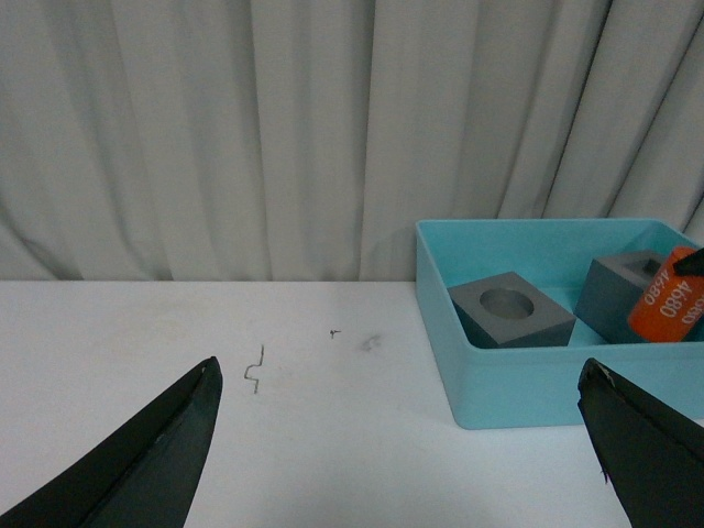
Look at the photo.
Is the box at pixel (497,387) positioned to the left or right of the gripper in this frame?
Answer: Right.
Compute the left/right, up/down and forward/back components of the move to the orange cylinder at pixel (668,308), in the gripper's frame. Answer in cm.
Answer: 28.0 cm right, 15.9 cm down, 24.8 cm forward.
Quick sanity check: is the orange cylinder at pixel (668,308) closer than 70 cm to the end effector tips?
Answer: Yes.
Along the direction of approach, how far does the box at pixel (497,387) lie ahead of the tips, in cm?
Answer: Roughly 18.9 cm.
